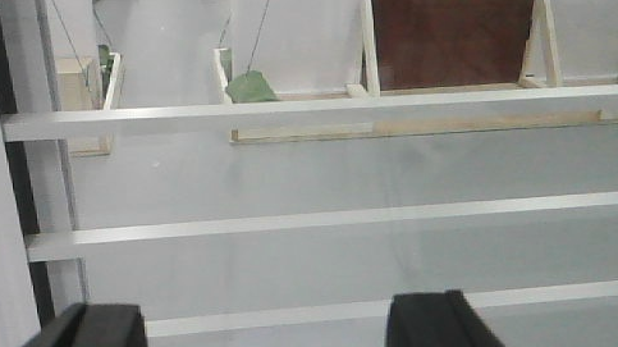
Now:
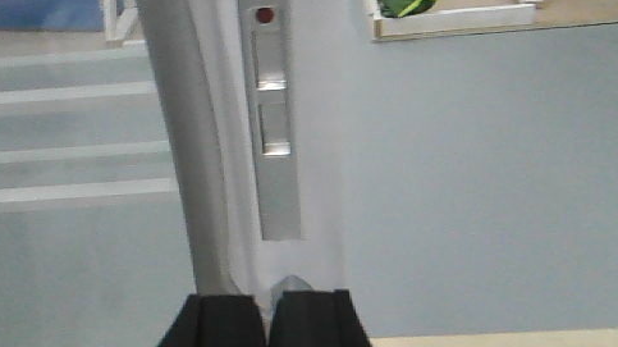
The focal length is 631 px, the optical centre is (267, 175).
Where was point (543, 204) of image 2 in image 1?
hidden
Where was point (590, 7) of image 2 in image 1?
[421, 118]
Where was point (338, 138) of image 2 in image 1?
hidden
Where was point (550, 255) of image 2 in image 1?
out of view
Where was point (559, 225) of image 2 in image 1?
hidden
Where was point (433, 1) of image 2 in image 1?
hidden
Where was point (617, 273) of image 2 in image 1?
out of view
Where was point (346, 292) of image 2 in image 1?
on the gripper
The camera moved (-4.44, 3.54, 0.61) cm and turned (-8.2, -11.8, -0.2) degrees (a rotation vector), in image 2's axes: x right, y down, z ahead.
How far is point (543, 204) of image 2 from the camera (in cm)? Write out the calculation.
Match in image 1: hidden, so can't triangulate
Depth by eye ≈ 163.9 cm
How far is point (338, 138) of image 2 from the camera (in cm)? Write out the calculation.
Match in image 1: hidden, so can't triangulate
Depth by eye ≈ 30.0 cm
